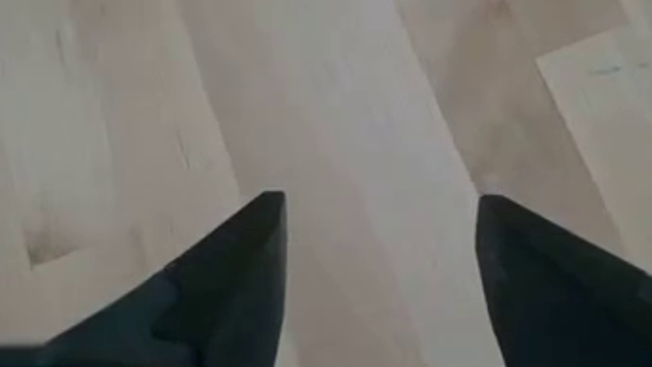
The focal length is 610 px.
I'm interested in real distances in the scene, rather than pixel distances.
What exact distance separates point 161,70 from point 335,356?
0.145 m

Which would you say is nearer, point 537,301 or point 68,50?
point 537,301

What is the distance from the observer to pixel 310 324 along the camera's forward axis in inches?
9.96

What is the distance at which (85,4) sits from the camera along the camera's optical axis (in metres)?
0.282

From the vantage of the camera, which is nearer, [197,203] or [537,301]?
[537,301]

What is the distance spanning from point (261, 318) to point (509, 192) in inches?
7.51

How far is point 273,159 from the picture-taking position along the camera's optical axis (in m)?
0.265

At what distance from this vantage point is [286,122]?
0.879 feet

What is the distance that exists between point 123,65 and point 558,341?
24.4cm

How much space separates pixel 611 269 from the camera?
3.07 inches

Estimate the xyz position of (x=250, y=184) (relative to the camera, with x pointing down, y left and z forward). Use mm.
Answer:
(0, 32, 264)

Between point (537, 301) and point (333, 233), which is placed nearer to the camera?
point (537, 301)

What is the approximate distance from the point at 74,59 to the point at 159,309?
243 millimetres

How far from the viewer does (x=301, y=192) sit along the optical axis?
26.2cm

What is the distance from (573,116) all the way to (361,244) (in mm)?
107

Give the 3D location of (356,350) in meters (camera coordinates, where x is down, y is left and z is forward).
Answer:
(0.066, -0.012, 0.251)

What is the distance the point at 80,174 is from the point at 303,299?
112 millimetres

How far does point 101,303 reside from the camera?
0.259 m

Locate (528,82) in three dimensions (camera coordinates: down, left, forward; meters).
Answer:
(-0.045, -0.089, 0.265)

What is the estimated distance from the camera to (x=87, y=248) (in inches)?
10.35

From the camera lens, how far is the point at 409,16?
0.897 feet
